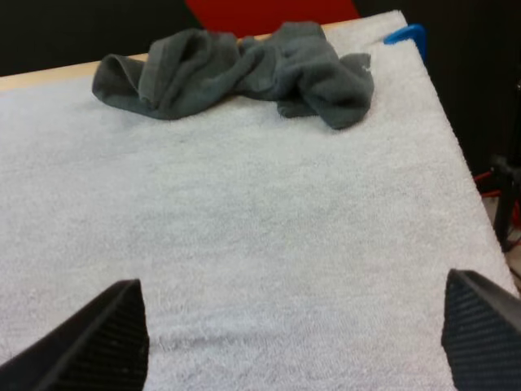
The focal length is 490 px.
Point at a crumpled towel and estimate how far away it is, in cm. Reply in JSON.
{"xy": [245, 68], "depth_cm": 61.8}
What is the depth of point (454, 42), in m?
1.018
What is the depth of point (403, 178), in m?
0.487
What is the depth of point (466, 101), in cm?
111.3
